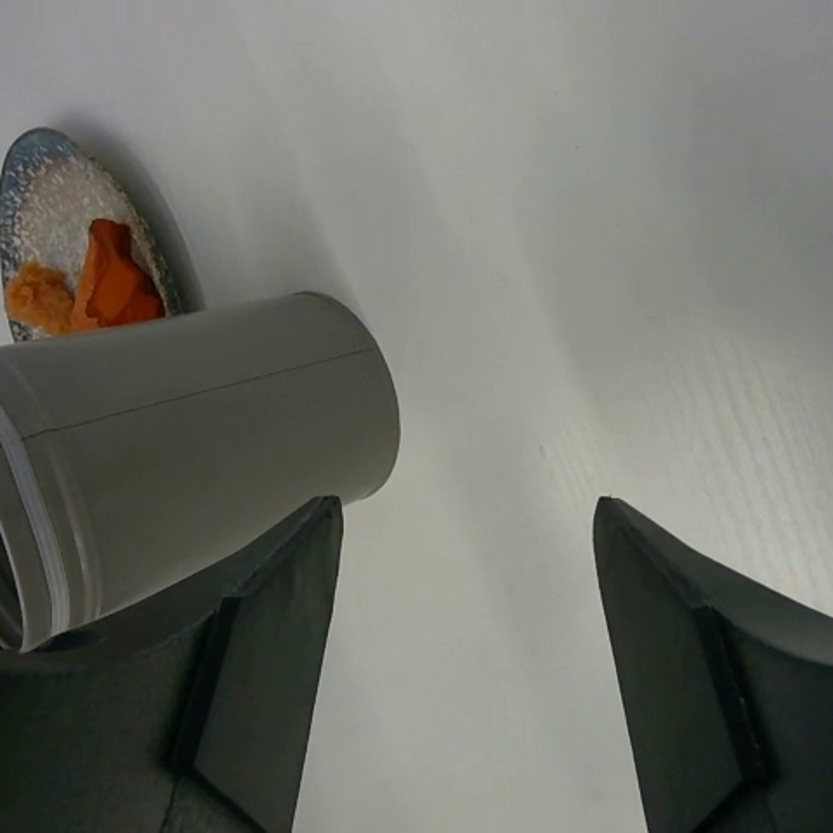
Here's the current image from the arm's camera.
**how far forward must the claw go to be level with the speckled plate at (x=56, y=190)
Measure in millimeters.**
Approximately 327 millimeters

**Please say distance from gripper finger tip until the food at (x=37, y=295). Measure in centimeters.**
Approximately 44.7 centimeters

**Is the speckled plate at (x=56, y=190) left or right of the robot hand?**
Left

